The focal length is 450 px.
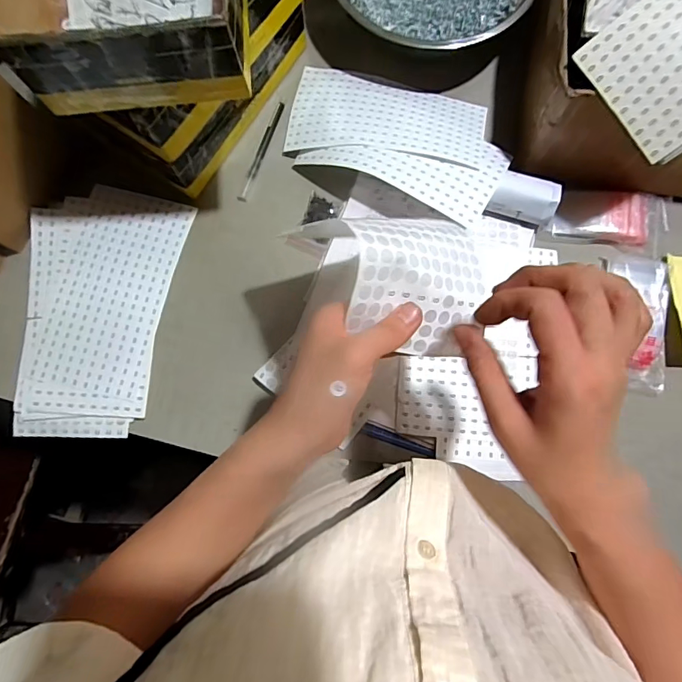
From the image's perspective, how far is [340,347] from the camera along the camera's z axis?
0.28 metres

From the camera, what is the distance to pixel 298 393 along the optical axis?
0.28 meters

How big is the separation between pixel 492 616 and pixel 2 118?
1.848ft

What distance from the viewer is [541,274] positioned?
10.28 inches

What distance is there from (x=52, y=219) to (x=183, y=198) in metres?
0.15

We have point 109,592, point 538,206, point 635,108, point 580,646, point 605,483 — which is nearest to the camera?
point 580,646

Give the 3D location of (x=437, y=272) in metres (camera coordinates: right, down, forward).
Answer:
(0.068, -0.048, 0.320)

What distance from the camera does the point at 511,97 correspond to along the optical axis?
1.785ft

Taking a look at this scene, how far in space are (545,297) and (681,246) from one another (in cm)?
39.7

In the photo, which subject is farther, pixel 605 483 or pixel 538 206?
pixel 538 206

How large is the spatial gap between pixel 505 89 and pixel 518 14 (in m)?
0.08

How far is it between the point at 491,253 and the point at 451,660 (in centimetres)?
39.7

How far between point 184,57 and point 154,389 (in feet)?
1.04

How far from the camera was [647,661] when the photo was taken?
0.27 meters

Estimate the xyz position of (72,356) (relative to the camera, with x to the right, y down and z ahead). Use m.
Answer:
(-0.289, 0.017, 0.489)

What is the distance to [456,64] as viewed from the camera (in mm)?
582

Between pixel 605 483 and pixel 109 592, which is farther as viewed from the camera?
pixel 109 592

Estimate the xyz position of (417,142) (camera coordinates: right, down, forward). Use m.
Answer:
(0.084, -0.218, 0.499)

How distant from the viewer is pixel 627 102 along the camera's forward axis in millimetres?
406

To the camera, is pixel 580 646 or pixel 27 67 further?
pixel 27 67

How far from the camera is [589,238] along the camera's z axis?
51.4cm

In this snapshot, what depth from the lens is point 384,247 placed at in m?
0.29

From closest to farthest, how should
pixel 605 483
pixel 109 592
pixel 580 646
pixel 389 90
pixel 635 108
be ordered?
pixel 580 646 → pixel 605 483 → pixel 109 592 → pixel 635 108 → pixel 389 90
